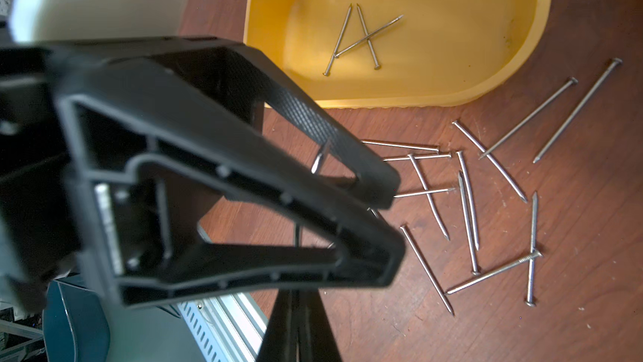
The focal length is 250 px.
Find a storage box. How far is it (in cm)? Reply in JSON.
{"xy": [411, 101], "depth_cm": 17.0}
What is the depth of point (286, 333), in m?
0.069
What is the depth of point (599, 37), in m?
0.166
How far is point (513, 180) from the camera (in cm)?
18.5
